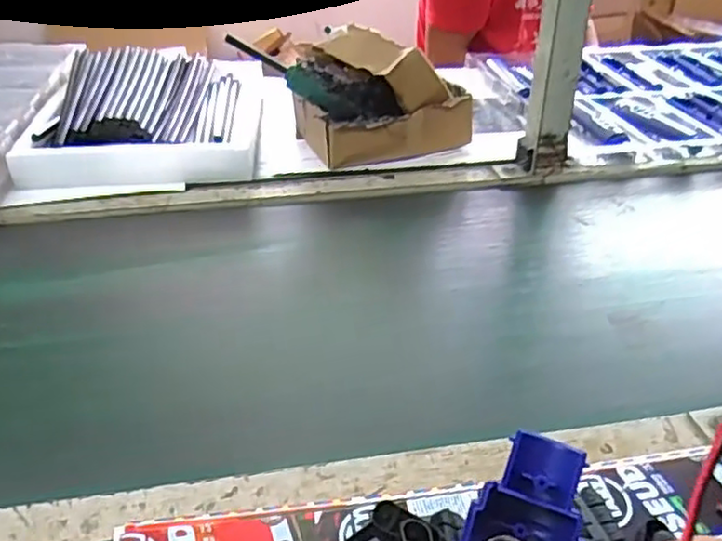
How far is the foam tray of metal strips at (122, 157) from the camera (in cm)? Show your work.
Edge pixels: (11, 148), (258, 135)
True size ≈ 35.5 cm
Apparent size = √((258 - 11)² + (148 - 135)²) = 247 px
Focal length ≈ 670 px
Depth = focal length · true size / apparent size = 670 · 35.5 / 247 = 96.3 cm
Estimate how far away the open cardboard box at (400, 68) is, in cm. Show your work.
Edge pixels: (293, 99), (472, 99)
True size ≈ 24.0 cm
Apparent size = 472 - 293 = 179 px
Depth = focal length · true size / apparent size = 670 · 24.0 / 179 = 89.8 cm
